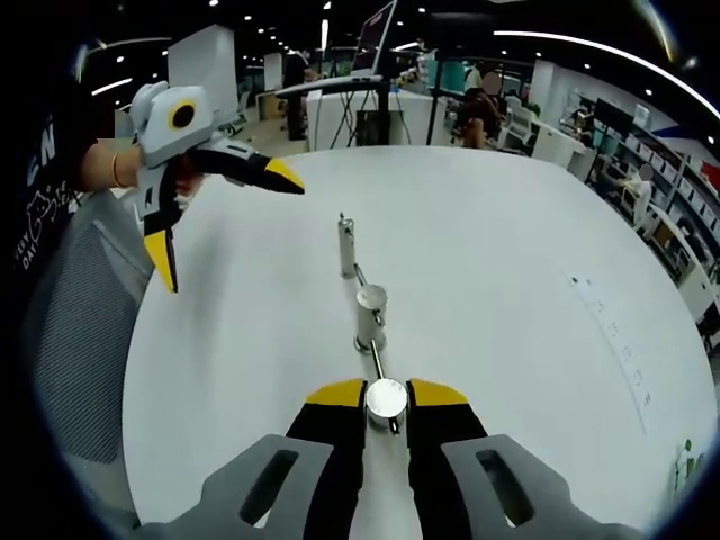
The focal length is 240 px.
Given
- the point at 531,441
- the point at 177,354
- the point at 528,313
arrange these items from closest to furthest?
the point at 531,441
the point at 177,354
the point at 528,313

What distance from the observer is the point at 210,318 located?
19.8 cm

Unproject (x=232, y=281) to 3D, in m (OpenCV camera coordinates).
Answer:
(-0.159, 0.008, 0.231)

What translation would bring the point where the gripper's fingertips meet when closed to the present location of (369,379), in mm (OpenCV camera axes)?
(-8, 20, 48)

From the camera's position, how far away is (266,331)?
0.196 metres

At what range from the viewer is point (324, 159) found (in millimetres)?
460

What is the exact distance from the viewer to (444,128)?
6.408 ft

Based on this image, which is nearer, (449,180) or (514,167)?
(449,180)

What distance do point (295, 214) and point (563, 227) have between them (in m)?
0.469

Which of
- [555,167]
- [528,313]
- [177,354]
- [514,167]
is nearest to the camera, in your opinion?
[177,354]

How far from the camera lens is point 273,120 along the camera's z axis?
369.2 centimetres

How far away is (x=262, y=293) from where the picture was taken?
224 mm

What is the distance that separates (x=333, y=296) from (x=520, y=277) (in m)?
0.218

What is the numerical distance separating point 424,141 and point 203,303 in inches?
82.52

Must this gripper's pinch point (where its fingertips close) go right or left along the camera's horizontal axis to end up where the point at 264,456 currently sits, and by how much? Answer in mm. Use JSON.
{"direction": "left", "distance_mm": 33}

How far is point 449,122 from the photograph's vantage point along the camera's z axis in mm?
1905

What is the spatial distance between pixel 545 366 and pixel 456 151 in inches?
22.06

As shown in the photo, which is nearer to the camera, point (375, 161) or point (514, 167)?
point (375, 161)

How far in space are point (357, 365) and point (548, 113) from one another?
19.094 ft

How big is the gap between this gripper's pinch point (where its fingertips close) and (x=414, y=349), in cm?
7.3

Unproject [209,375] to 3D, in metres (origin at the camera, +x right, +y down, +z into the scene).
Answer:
(-0.146, 0.089, 0.160)

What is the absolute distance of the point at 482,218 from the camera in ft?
1.084

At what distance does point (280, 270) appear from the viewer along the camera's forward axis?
0.246 metres

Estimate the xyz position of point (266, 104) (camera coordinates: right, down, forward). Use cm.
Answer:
(-209.7, -327.3, 335.2)

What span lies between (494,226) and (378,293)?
10.14 inches

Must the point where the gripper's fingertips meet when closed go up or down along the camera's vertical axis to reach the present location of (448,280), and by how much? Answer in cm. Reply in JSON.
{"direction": "up", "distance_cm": 5.5}

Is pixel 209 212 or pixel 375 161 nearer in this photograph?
pixel 209 212
